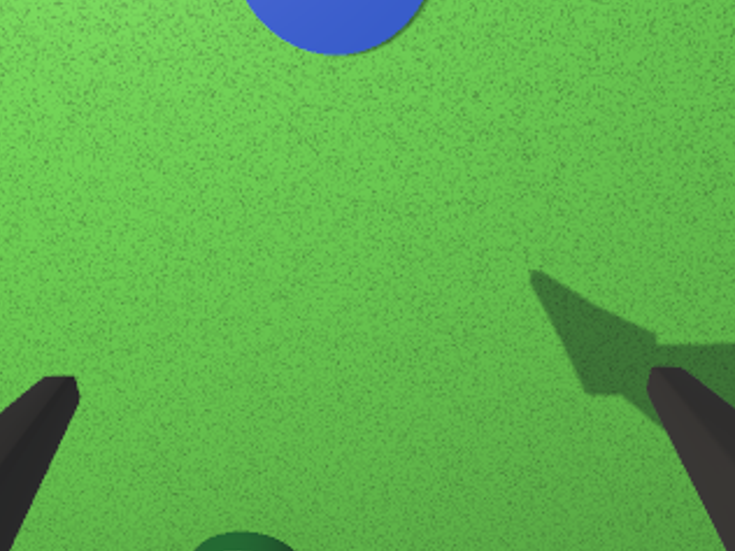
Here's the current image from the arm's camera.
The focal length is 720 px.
The point at x=340, y=470 lies at roughly 503 mm from the camera.
The camera is separated from the point at x=533, y=331 by 445 mm.
From the viewpoint, the point at x=443, y=503 is farther than the point at x=122, y=94 by approximately 149 mm.
Measured in 3D, the distance from the point at x=96, y=261 to the point at x=340, y=470 is 218 mm.
The vector from the point at x=443, y=503 to the point at x=364, y=29 has a length of 335 mm.
Between the point at x=533, y=331 and the point at x=722, y=224, the distance is 122 mm.
